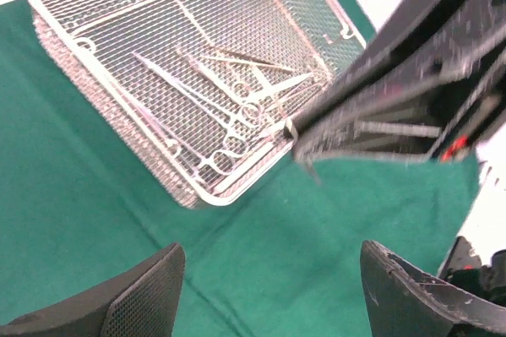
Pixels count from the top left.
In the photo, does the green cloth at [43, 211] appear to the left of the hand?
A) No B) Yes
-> B)
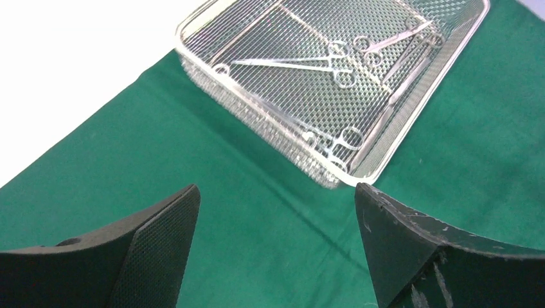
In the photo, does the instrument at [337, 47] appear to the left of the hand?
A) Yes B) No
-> B)
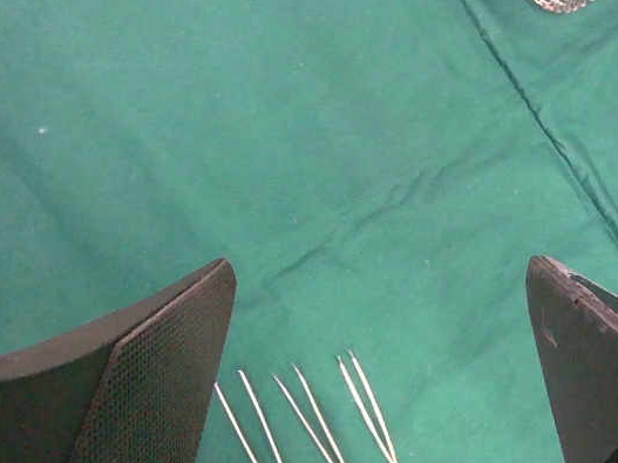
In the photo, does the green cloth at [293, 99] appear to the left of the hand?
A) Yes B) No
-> A)
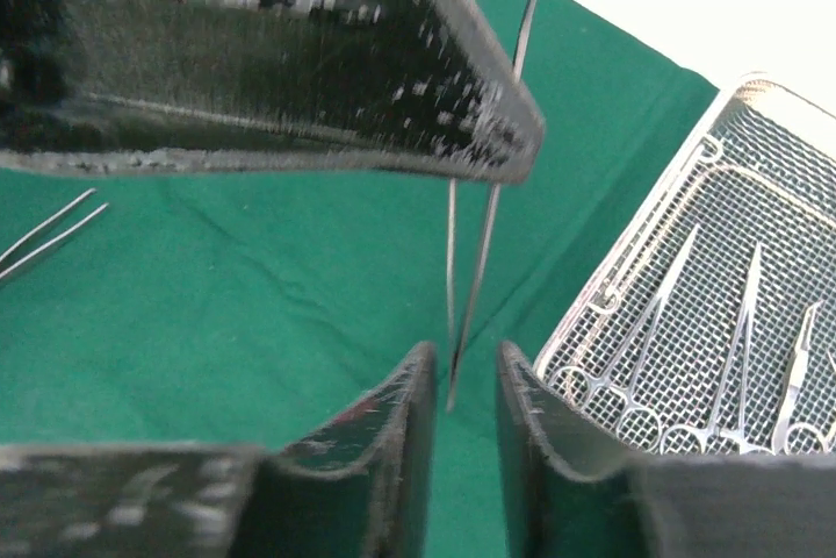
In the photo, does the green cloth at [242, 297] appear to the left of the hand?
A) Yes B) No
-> A)
